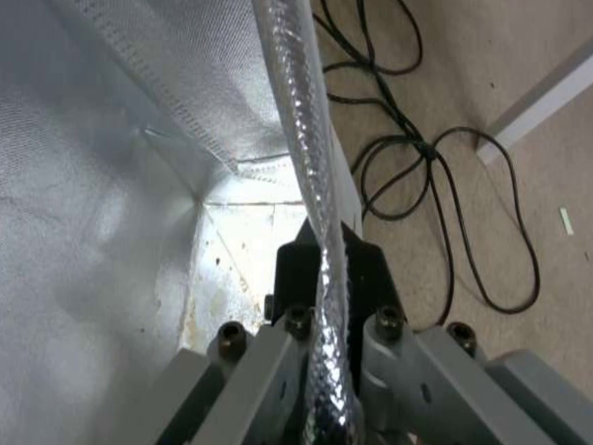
**Question:** From where this photo was taken, how far away is the spot at pixel x=383, y=118?
**Answer:** 58.6 cm.

**Question:** Say which is nearer to the lens: the spot at pixel x=512, y=85 or the spot at pixel x=416, y=167.
**Answer:** The spot at pixel x=416, y=167.

**Question:** Which is the more faraway one, the spot at pixel x=492, y=92 or the spot at pixel x=411, y=151?
**Answer:** The spot at pixel x=492, y=92.

